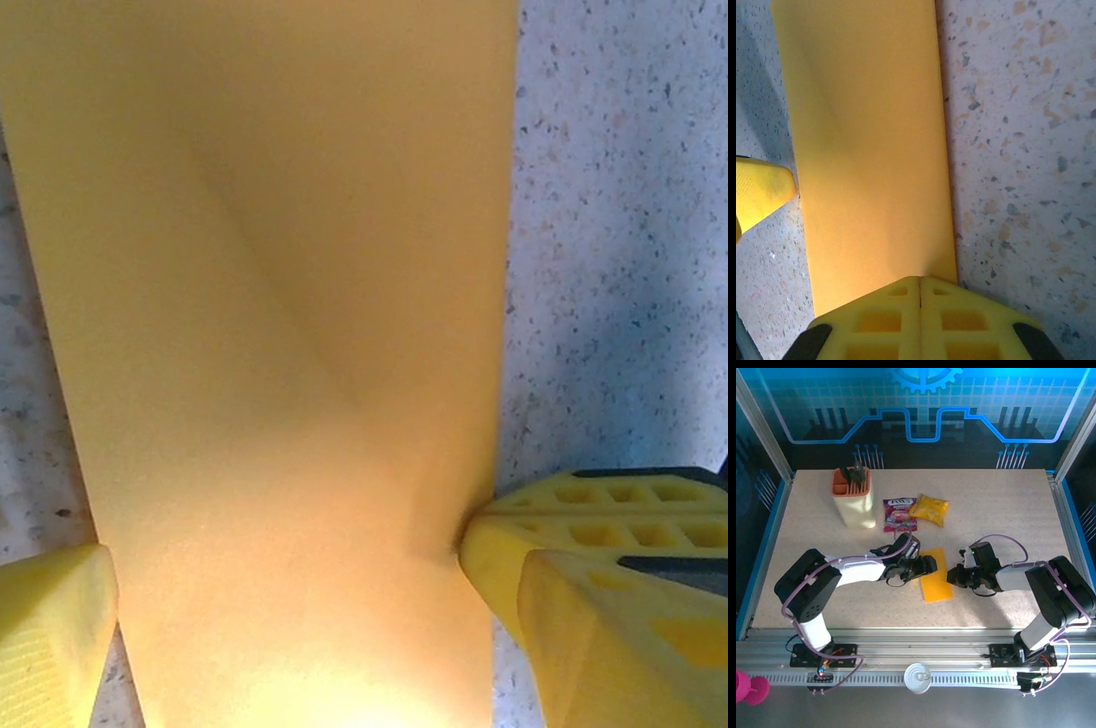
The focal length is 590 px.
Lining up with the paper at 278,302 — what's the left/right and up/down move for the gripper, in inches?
0.3 in left and 1.3 in up, then it's aligned.
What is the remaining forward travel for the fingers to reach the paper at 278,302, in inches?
1.3 in.
